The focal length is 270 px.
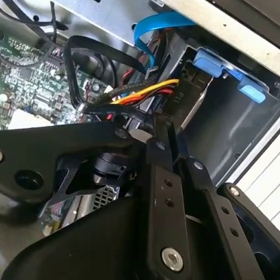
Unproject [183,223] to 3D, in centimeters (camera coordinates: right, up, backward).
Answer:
(1.3, -2.4, -7.6)

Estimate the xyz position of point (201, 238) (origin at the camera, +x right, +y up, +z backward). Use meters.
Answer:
(0.019, -0.031, -0.083)

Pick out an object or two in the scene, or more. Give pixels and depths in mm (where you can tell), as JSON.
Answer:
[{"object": "blue flat cable", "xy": [154, 27]}, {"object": "blue bracket", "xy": [208, 64], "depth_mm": 144}]

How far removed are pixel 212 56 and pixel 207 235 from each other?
0.334 ft

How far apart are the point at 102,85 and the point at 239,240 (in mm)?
246

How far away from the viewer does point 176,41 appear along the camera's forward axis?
16.7 centimetres

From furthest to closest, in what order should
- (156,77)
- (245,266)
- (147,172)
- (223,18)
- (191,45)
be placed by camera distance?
(156,77), (191,45), (223,18), (147,172), (245,266)

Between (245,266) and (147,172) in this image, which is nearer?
(245,266)

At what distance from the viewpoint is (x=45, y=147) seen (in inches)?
3.31

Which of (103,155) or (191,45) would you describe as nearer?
(103,155)

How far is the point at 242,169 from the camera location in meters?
0.173

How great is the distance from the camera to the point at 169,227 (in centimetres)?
7.3

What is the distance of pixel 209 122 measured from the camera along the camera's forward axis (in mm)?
238

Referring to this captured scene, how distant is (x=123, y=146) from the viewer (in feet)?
0.345

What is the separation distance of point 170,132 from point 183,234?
0.249 ft

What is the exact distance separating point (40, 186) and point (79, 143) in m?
0.025

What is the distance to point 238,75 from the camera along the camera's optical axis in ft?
0.518

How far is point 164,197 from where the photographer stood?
0.084 m
